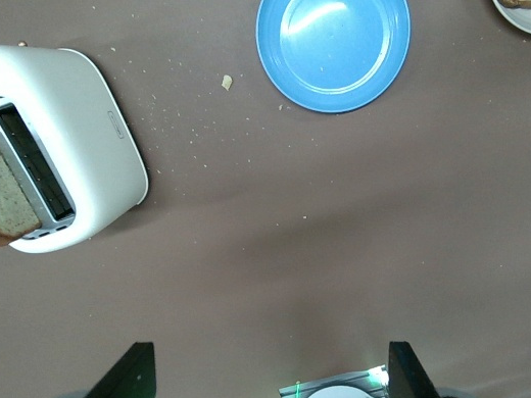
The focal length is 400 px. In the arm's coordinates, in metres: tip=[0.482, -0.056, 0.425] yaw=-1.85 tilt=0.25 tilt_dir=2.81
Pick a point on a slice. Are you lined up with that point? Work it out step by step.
Slice: at (1, 213)
Going straight down, the gripper lands at: (294, 144)
Gap right in the picture: about -0.288 m
Gap up in the picture: about -0.023 m
Picture right, in the arm's axes = (cos(yaw), sin(yaw)) = (cos(-1.85), sin(-1.85)) = (-0.276, -0.961)
Picture up, in the arm's axes = (-sin(yaw), cos(yaw)) = (0.961, -0.276)
Move = gap right * picture right + gap up * picture up = -0.288 * (-0.276, -0.961) + (-0.023) * (0.961, -0.276) = (0.057, 0.283) m
Goal = tip + move = (0.482, -0.056) + (0.057, 0.283) = (0.539, 0.227) m
Distance to move = sqrt(0.057^2 + 0.283^2) = 0.289 m
Lined up (within 0.02 m)? 0.289 >= 0.02, so no
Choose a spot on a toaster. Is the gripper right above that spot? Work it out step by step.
Toaster: at (44, 103)
Going straight down, the gripper lands at: (294, 144)
Gap right in the picture: about -0.253 m
Gap up in the picture: about 0.078 m
Picture right, in the arm's axes = (cos(yaw), sin(yaw)) = (cos(-1.85), sin(-1.85)) = (-0.276, -0.961)
Picture up, in the arm's axes = (-sin(yaw), cos(yaw)) = (0.961, -0.276)
Move = gap right * picture right + gap up * picture up = -0.253 * (-0.276, -0.961) + 0.078 * (0.961, -0.276) = (0.145, 0.222) m
Goal = tip + move = (0.482, -0.056) + (0.145, 0.222) = (0.627, 0.166) m
Distance to move = sqrt(0.145^2 + 0.222^2) = 0.265 m
Lined up (within 0.02 m)? 0.265 >= 0.02, so no
